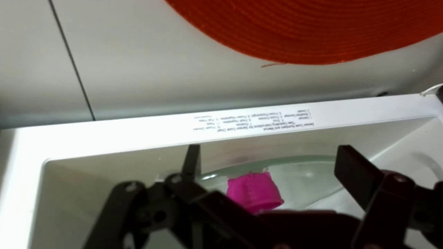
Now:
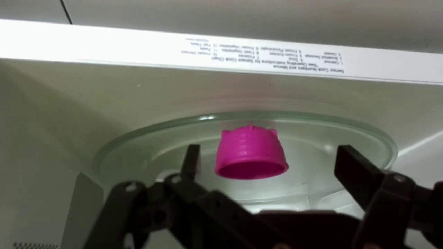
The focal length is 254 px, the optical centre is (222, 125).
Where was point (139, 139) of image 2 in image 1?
hidden
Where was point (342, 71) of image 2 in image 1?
[313, 124]
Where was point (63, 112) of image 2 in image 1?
[90, 186]
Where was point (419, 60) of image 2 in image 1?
[364, 105]
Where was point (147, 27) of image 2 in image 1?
[155, 105]
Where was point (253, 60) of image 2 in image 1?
[247, 126]
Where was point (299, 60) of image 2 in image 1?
[280, 120]
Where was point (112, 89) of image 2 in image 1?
[137, 164]
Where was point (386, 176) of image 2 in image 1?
on the gripper
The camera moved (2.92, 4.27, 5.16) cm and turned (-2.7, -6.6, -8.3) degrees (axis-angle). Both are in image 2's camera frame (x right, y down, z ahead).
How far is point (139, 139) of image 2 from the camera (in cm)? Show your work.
In image 1: hidden, so can't triangulate
Depth by eye ≈ 22.7 cm
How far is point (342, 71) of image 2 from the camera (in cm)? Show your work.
In image 1: (313, 124)
Lens distortion: small
With the camera's turn undone = (313, 124) rotated by (2.7, 6.6, 8.3) degrees = (348, 128)
Disparity in y = 128 - 71 = 57 px
Pixels from centre = 128 - 125 = 3 px
Depth = (focal length × move down - pixels from centre × move ahead) / disparity = (254 × 4.27 - 3 × 5.16) / 57 = (1084.58 - 15.48) / 57 = 1069.1 / 57 = 18.8 cm
